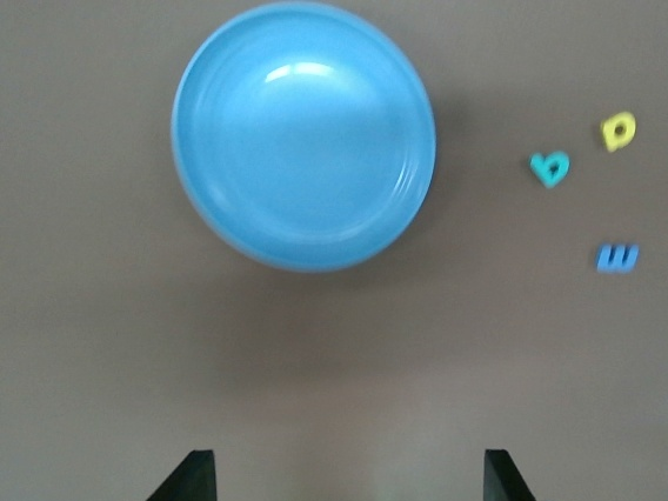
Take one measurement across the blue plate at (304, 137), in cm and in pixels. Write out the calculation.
Actual size ≈ 19.7 cm
Edges: (171, 137), (435, 137)
Size in the image = 435 - 171 = 264 px
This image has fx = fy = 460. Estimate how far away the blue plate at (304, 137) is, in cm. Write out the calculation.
Depth = focal length × actual size / size in the image = 460 × 19.7 / 264 = 34.3 cm
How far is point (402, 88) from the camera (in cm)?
33.7
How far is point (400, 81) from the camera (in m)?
0.33
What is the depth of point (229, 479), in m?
0.54
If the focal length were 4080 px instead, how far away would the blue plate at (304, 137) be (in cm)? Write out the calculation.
Depth = focal length × actual size / size in the image = 4080 × 19.7 / 264 = 304.5 cm
